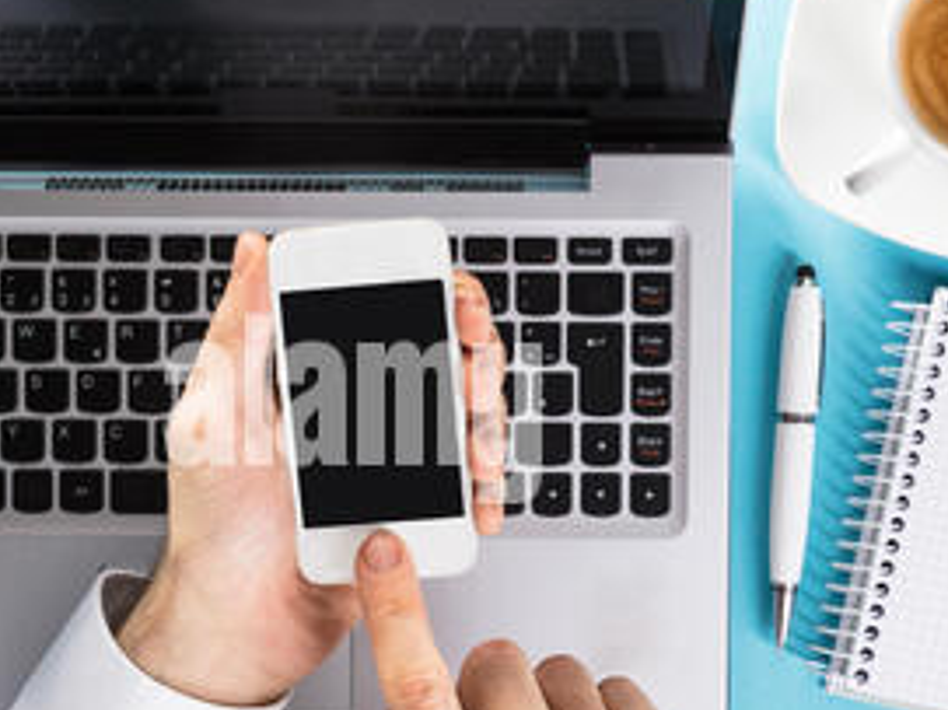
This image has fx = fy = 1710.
**Question:** At what distance from the camera does the laptop keyboard @ (131, 306) appear?
A: 119.9 cm
B: 31.7 cm
C: 61.7 cm
**Answer:** C: 61.7 cm

**Question:** Could you tell me the width of the white smartphone @ (372, 396)?
A: 5.7 cm
B: 8.0 cm
**Answer:** A: 5.7 cm

**Question:** How long is it, the white smartphone @ (372, 396)?
A: 11.5 cm
B: 3.1 cm
C: 5.9 cm
D: 1.6 cm
**Answer:** A: 11.5 cm

**Question:** Along whichever side is longest, how long is the white pen @ (795, 445)?
A: 13.9 cm
B: 25.7 cm
C: 47.7 cm
D: 7.5 cm
**Answer:** A: 13.9 cm

